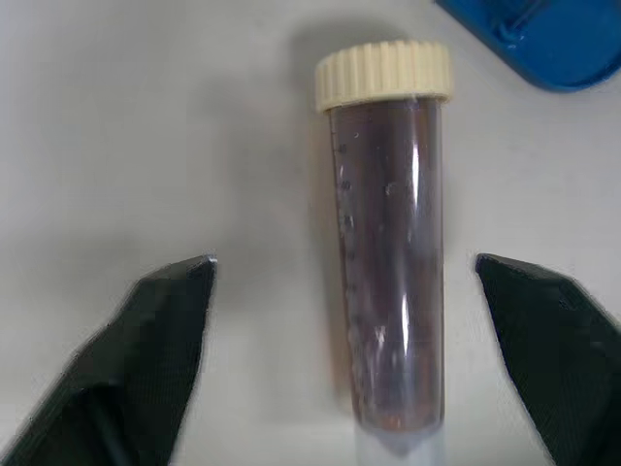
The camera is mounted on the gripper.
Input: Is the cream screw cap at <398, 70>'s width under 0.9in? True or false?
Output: true
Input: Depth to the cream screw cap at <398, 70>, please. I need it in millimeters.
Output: Roughly 89mm from the viewpoint.
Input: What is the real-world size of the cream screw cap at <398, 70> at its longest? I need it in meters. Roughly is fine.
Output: About 0.03m, I think.
